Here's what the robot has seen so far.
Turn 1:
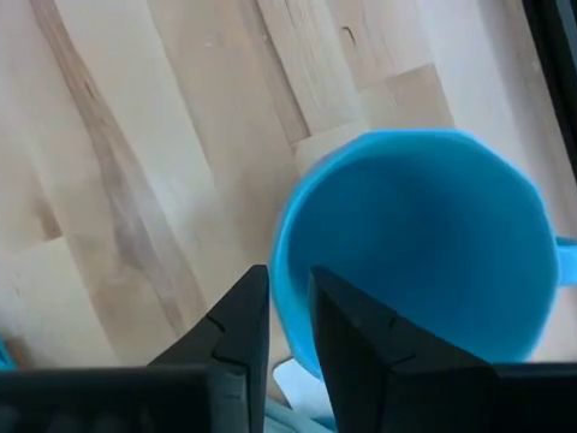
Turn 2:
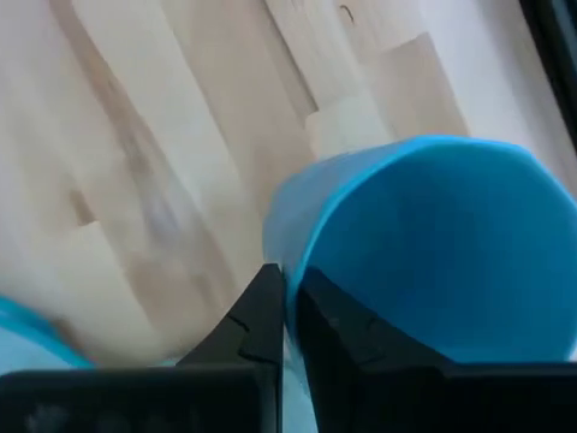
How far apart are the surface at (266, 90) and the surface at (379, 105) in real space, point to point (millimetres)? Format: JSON {"result_mm": 67}
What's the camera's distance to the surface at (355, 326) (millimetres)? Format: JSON {"result_mm": 73}
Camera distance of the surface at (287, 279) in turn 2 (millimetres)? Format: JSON {"result_mm": 97}
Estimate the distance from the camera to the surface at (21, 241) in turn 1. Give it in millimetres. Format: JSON {"result_mm": 206}
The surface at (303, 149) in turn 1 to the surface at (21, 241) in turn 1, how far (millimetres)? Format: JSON {"result_mm": 164}
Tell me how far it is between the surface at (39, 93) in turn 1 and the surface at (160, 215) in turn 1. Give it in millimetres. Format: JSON {"result_mm": 92}
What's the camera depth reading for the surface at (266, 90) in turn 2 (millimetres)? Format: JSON {"result_mm": 229}
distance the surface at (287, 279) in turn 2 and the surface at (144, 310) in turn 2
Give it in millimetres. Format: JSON {"result_mm": 168}
